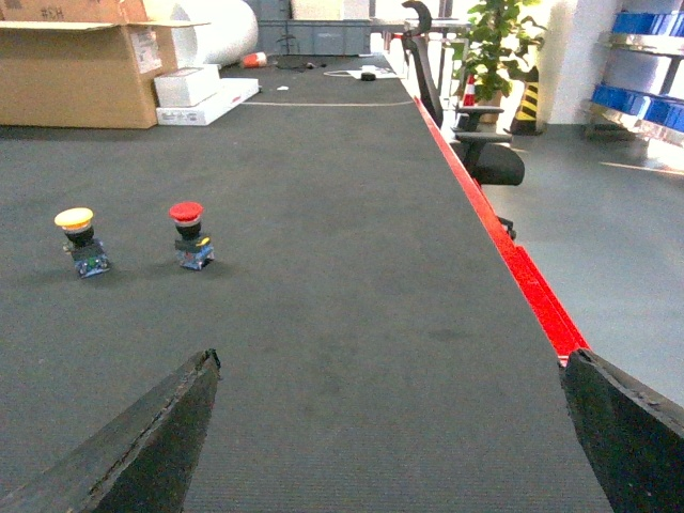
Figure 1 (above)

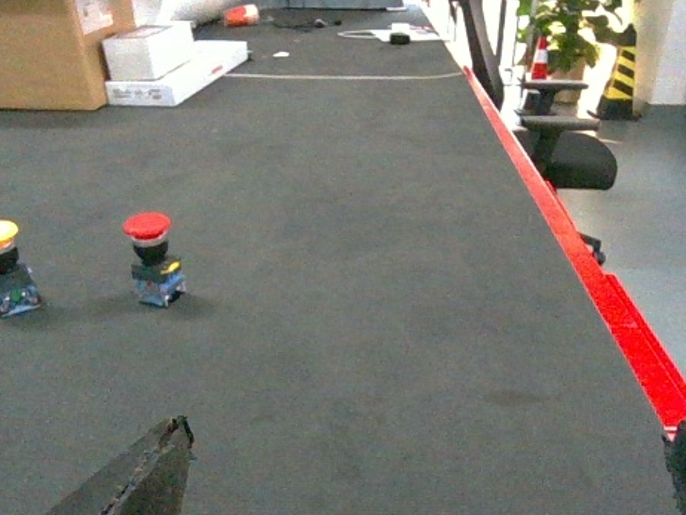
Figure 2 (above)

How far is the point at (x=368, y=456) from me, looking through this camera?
It's roughly 38.1 centimetres from the lens.
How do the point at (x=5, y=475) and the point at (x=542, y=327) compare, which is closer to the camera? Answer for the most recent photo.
The point at (x=5, y=475) is nearer the lens.
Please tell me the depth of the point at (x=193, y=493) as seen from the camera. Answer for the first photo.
Maybe 30.1 centimetres.
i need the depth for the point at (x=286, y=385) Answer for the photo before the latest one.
Somewhere near 38.2 centimetres.
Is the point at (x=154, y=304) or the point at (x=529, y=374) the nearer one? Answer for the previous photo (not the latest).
It's the point at (x=529, y=374).
